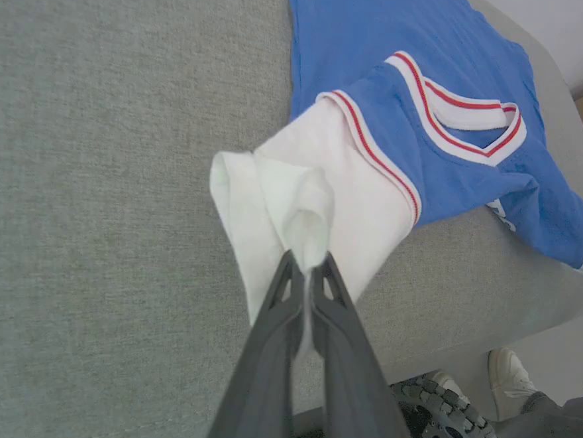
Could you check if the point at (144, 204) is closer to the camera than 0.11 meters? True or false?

false

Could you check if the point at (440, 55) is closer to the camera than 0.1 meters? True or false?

false

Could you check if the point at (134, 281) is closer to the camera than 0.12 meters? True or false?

false

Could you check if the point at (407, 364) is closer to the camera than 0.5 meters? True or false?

true

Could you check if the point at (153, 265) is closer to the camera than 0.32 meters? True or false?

true

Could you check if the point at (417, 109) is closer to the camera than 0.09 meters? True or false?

false

